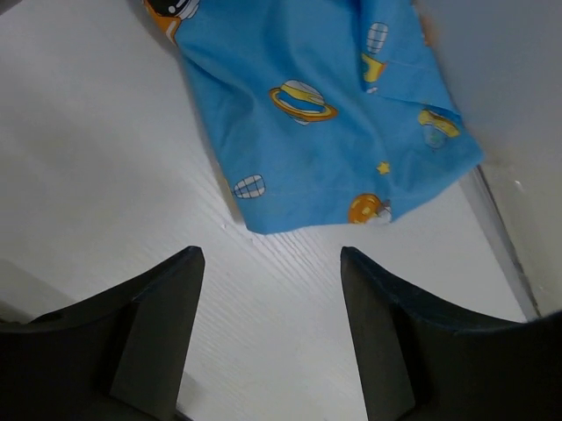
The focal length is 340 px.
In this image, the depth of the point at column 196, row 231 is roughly 25 cm.
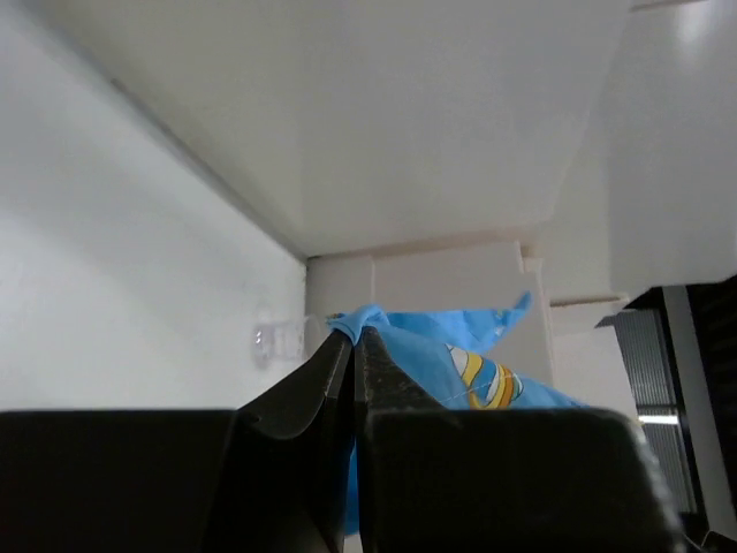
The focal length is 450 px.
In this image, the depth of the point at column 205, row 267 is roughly 65 cm.
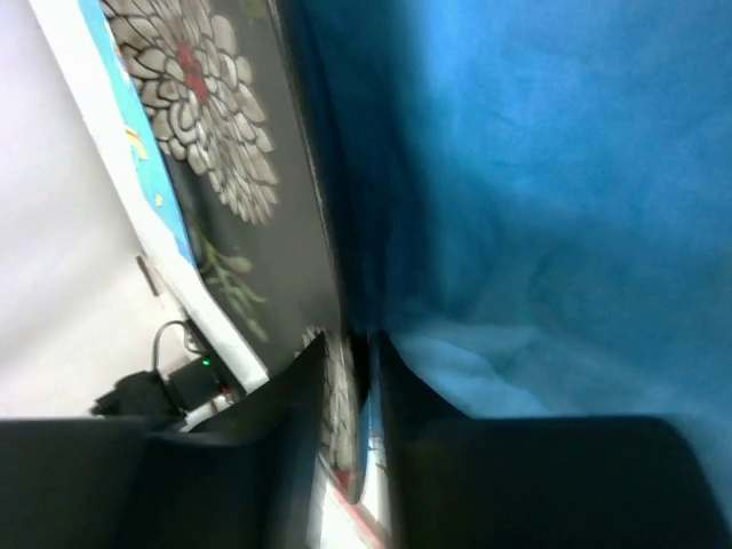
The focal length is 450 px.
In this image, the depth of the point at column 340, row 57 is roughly 12 cm.
